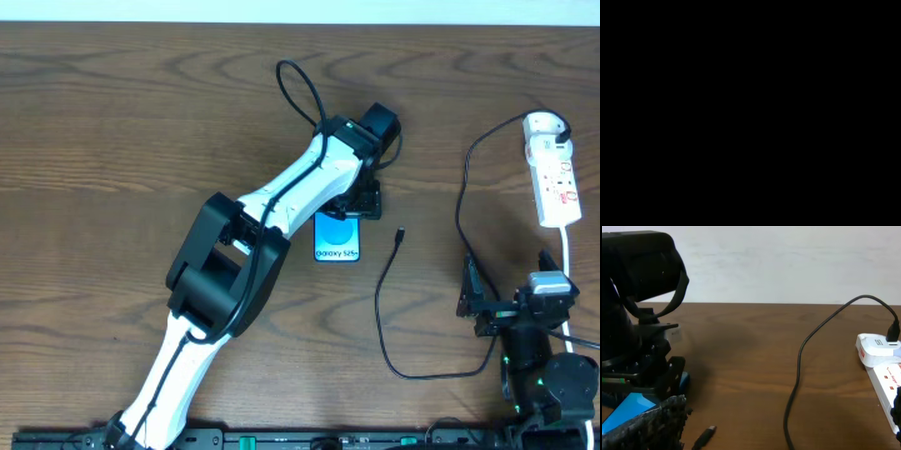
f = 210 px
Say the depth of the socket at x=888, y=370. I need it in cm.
30.8 cm
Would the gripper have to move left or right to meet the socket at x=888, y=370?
right
